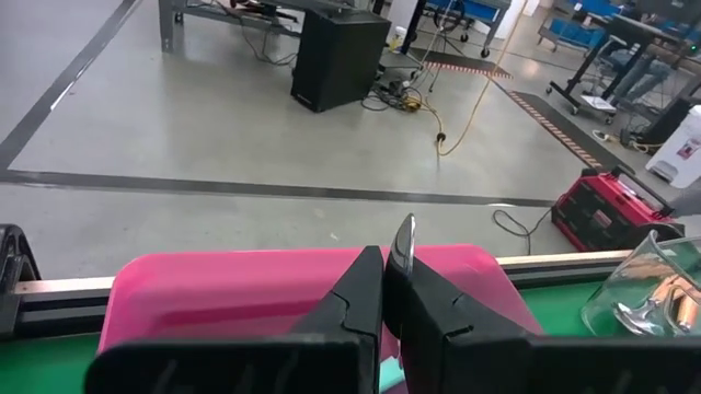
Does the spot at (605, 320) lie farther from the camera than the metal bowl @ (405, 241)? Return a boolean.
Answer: true
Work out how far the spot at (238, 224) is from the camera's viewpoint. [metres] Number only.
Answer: 1.409
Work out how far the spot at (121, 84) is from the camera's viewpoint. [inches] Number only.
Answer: 74.7
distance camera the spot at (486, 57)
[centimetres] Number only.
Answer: 444.0
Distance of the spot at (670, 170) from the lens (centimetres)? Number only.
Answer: 302.7
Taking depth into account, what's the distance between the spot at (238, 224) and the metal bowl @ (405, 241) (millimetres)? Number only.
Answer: 1401
